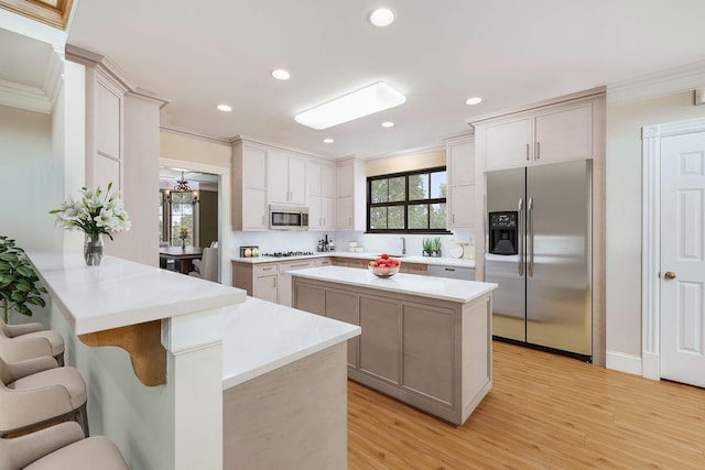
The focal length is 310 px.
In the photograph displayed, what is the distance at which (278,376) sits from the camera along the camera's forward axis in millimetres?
1069

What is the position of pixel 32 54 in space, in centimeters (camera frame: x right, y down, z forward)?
(-229, -129, 225)

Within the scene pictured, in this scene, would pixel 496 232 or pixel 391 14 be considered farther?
pixel 496 232

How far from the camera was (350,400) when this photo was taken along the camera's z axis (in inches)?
94.4

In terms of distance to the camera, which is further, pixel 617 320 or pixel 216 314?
pixel 617 320

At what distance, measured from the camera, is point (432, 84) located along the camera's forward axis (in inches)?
110

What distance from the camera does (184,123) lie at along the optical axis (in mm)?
3893

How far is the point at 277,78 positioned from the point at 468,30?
1.55 metres

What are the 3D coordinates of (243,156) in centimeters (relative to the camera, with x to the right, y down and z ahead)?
(-156, -112, 450)

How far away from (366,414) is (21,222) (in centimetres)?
334

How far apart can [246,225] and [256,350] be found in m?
3.77

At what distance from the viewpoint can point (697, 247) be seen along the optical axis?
2.59 m

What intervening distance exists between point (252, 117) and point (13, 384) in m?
3.06

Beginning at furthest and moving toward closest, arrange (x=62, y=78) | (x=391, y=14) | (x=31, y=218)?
1. (x=31, y=218)
2. (x=62, y=78)
3. (x=391, y=14)

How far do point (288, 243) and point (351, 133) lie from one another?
7.38ft

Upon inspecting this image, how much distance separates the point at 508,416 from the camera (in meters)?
2.18

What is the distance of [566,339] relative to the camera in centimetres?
315

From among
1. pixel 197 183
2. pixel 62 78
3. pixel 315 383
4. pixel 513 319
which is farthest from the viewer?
pixel 197 183

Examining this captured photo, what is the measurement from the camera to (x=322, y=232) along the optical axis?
6137 millimetres

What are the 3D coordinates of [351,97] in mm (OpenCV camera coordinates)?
(-5, -1295, 2949)

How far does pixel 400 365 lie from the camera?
7.74ft

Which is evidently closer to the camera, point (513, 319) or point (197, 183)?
point (513, 319)

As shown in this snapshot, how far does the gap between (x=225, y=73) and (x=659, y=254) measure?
4.03 metres
